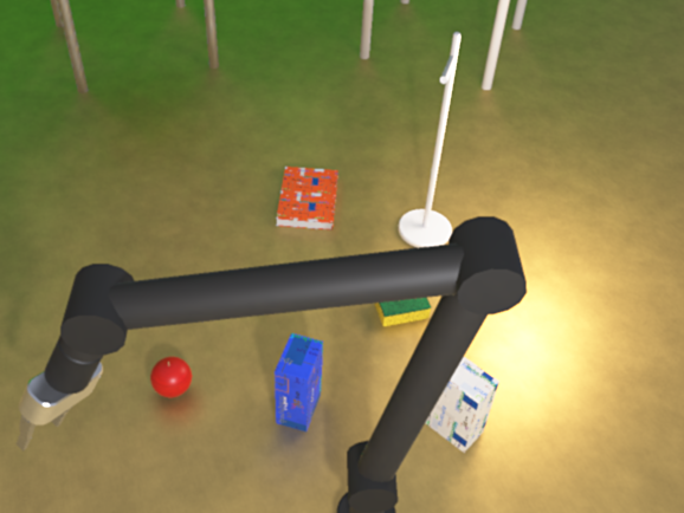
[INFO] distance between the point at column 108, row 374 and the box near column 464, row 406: 0.7 m.
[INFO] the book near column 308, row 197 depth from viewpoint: 1.9 m.
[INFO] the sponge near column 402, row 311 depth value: 1.6 m.
